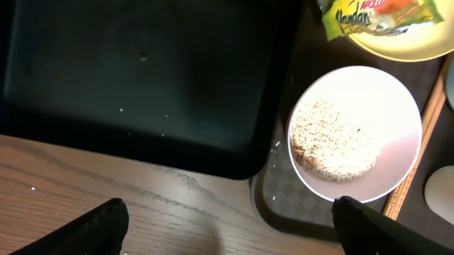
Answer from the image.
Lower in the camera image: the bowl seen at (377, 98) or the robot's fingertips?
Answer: The robot's fingertips.
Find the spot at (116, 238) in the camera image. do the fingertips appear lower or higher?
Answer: Higher.
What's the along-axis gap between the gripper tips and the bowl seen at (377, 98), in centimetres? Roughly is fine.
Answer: 14 centimetres.
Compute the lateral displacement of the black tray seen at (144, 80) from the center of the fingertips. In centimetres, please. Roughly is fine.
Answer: 8 centimetres left.
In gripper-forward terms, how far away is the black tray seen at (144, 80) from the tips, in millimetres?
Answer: 155 millimetres.
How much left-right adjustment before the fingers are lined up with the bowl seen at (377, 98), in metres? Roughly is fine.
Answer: 0.14 metres right.
